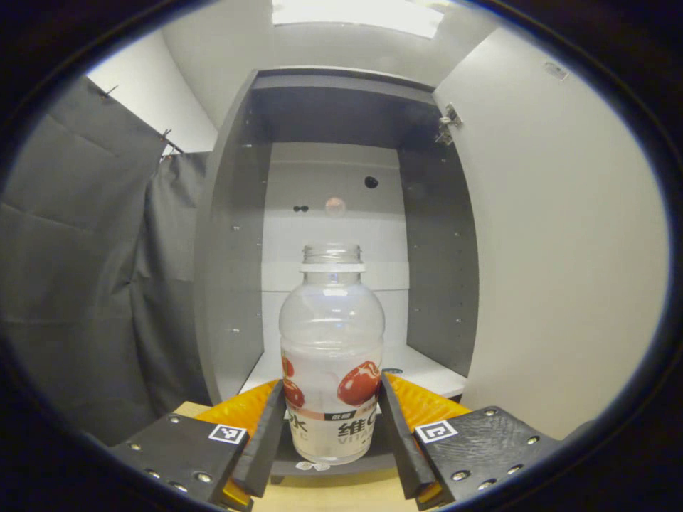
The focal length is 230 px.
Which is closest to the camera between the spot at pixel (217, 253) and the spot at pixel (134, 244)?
the spot at pixel (217, 253)
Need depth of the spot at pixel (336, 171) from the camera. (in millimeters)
589 mm
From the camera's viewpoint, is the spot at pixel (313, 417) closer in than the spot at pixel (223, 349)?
yes
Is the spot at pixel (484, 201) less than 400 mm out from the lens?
yes
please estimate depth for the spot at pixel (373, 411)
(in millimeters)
116 mm
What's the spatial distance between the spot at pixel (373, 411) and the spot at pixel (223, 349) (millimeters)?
216 mm
